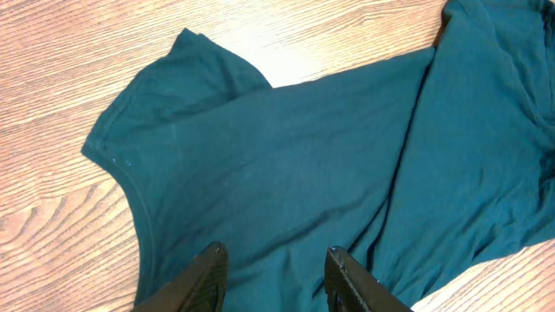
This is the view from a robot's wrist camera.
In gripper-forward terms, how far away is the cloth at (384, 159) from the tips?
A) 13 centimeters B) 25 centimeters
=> B
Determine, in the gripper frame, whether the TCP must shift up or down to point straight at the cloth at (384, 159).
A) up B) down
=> B
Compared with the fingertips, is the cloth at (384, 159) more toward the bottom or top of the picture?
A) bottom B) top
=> B
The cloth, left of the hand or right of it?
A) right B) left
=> A
